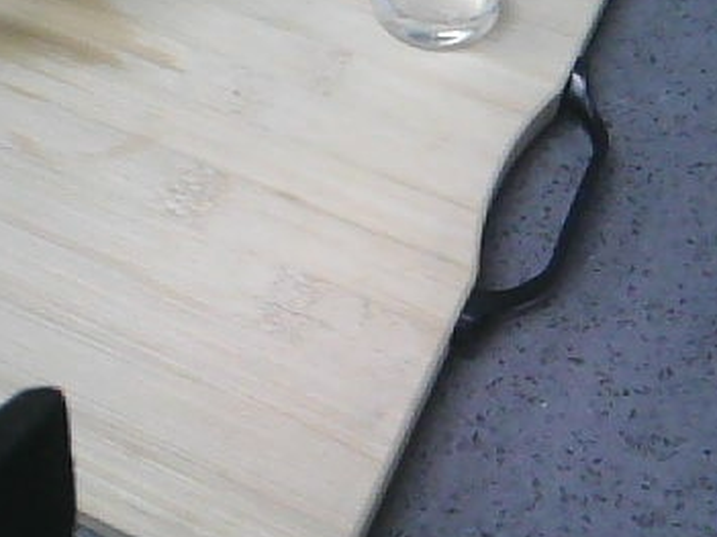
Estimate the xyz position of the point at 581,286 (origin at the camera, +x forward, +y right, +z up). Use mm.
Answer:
(296, 66, -6)

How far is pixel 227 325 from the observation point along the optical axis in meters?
0.267

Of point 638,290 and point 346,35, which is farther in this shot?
point 346,35

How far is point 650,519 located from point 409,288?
86mm

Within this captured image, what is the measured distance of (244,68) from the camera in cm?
31.4

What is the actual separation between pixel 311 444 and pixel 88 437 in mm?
53

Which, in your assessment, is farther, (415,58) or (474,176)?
(415,58)

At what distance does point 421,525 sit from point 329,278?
0.068 m

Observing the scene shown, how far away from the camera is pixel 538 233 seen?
1.003ft

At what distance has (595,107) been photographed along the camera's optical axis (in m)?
0.321

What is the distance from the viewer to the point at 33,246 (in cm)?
27.9

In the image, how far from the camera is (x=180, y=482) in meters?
0.245

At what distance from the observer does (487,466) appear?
268mm

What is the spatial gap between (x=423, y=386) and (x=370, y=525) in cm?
3.7

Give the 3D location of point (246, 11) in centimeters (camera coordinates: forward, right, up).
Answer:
(32.7, -3.7, 8.5)

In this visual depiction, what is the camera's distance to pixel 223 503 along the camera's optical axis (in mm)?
242

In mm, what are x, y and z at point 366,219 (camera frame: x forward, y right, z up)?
(286, 2, 14)

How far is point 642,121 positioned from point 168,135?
0.156 metres

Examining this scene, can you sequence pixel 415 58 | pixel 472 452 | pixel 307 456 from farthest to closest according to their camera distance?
pixel 415 58
pixel 472 452
pixel 307 456

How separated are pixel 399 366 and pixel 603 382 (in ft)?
0.201

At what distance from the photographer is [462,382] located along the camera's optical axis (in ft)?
0.918

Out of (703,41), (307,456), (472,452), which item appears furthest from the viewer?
(703,41)

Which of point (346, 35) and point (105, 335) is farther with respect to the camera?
point (346, 35)
